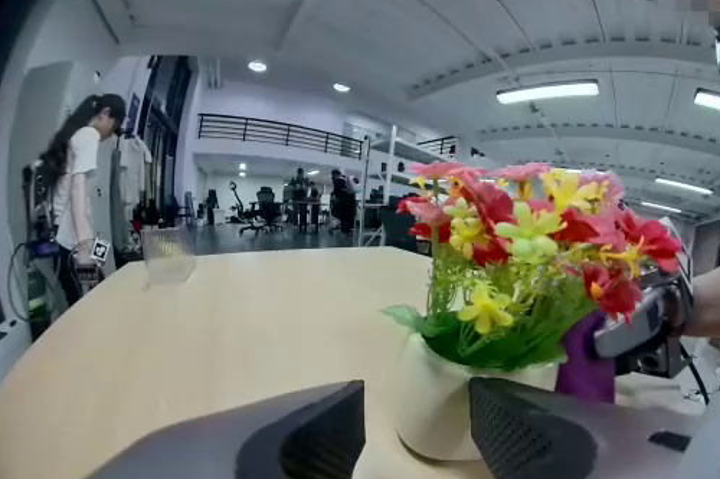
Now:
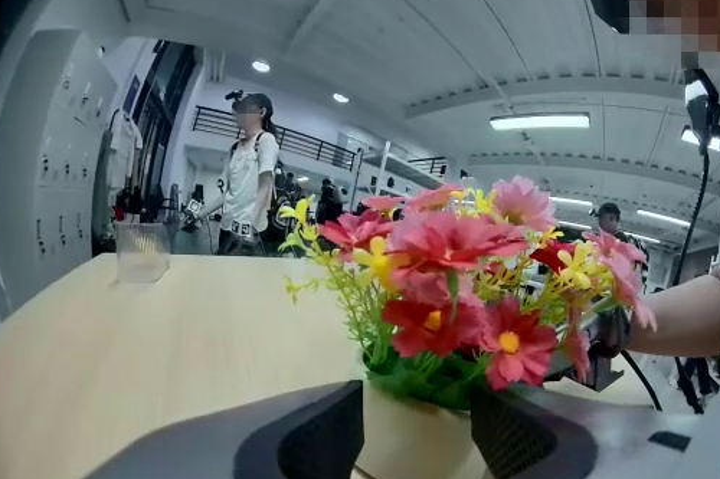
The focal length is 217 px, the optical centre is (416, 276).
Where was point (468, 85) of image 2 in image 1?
[470, 61]
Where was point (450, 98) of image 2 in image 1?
[452, 76]
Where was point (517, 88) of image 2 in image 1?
[521, 59]
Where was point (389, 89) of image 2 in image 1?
[390, 74]
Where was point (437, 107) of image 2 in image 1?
[440, 86]
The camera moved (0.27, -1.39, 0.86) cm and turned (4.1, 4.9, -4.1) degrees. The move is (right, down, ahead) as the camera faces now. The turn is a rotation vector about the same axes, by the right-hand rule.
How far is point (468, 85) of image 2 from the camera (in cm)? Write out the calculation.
In image 1: (470, 61)
Lens distortion: too large to triangulate
Estimated depth: about 220.7 cm
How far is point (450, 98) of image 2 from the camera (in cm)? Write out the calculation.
In image 1: (452, 76)
Lens distortion: too large to triangulate
Estimated depth: about 251.7 cm
